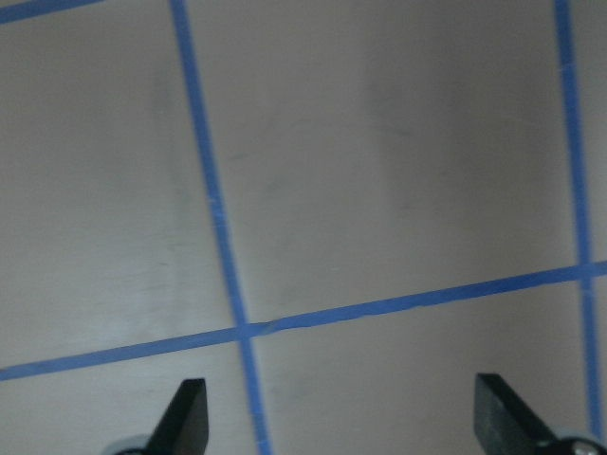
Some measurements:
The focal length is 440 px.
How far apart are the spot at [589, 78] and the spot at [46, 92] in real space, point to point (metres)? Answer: 0.354 meters
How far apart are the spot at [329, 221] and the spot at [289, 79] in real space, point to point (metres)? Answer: 0.097 meters
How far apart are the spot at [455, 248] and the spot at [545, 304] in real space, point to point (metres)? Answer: 0.076 meters
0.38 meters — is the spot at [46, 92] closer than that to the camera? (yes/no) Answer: Yes
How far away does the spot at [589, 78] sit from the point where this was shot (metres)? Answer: 0.284 meters
